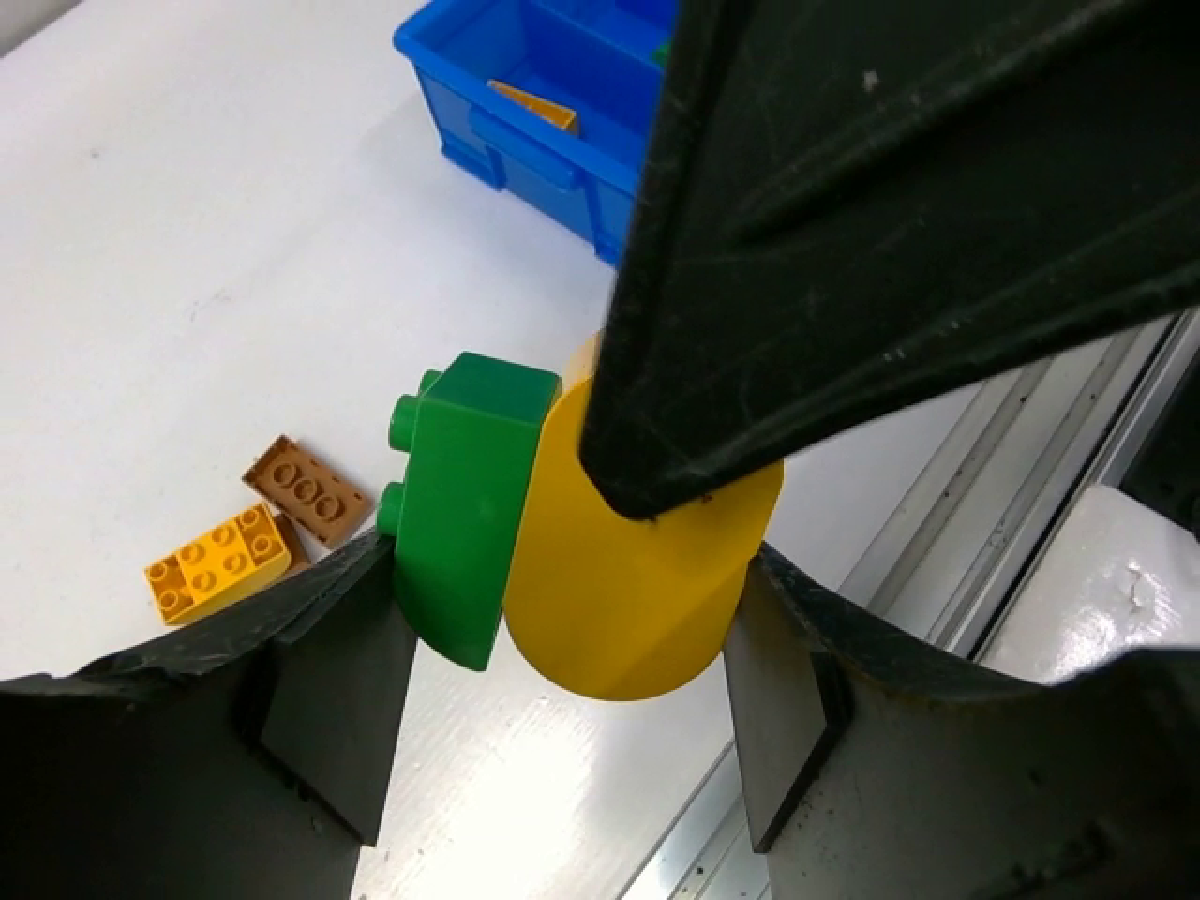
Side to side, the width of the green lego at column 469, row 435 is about 2.3 centimetres.
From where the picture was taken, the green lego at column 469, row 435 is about 11.4 centimetres away.
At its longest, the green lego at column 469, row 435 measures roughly 4.9 centimetres.
